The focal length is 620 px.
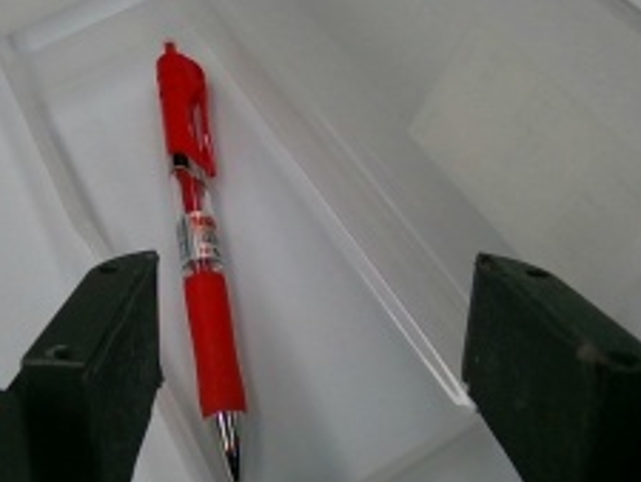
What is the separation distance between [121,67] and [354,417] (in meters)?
0.147

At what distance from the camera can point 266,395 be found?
16.0cm

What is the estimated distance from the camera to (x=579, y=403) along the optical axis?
0.076m

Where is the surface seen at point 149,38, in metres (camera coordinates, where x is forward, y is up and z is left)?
(0.224, 0.075, 0.063)

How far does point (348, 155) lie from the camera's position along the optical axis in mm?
196

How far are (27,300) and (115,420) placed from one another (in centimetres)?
11.5

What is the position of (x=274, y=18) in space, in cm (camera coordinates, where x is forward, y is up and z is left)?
(22.7, 8.1, 1.7)

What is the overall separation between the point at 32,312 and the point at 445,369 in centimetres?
11.7

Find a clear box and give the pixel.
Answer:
(78, 38)

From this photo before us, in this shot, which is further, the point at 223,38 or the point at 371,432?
the point at 223,38

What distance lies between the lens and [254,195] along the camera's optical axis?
19.0 centimetres

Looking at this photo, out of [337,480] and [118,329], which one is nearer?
[118,329]

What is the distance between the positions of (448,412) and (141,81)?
148 mm

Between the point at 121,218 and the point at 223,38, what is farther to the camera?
the point at 223,38

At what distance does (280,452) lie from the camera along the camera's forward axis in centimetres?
15.3

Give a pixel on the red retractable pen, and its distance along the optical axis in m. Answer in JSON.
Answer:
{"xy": [203, 255], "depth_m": 0.165}

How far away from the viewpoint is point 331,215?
18.6 cm

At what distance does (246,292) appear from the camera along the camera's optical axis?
17.4 cm

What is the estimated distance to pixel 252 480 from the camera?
15.0 centimetres
